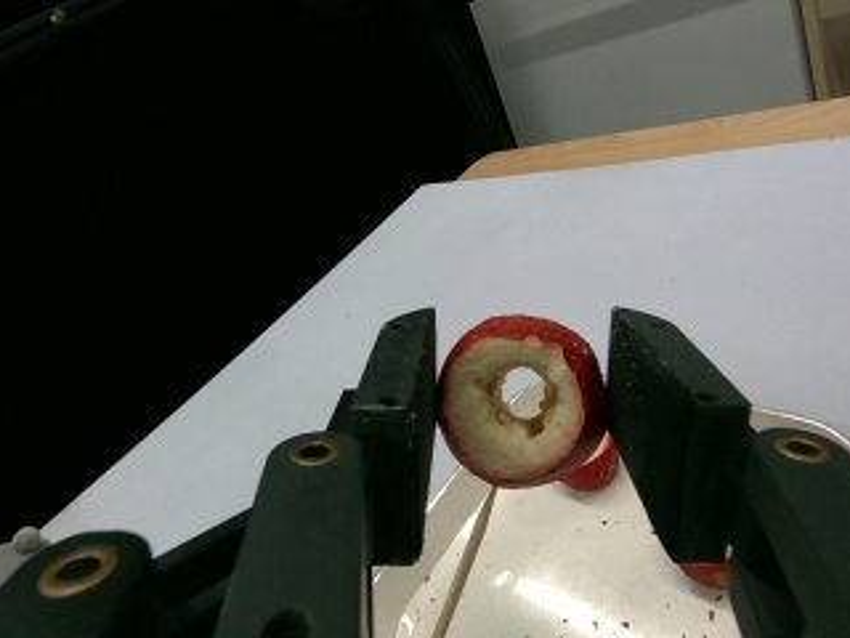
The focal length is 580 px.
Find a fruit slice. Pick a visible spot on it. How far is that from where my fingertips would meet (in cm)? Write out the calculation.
Where the fingertips would meet: at (520, 352), depth ≈ 11.2 cm
Fruit slice: at (519, 450), depth ≈ 8.4 cm
Ahead = object depth − fingertip depth = 8.4 − 11.2 = -2.8 cm
Right of the fingertips ≈ -0.2 cm
Down from the fingertips ≈ 1.3 cm
Distance = √(ahead² + right² + down²) = √((-2.8)² + (-0.2)² + 1.3²) = 3.1 cm
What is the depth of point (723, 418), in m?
0.07
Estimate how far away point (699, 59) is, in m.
1.37
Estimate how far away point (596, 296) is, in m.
0.34
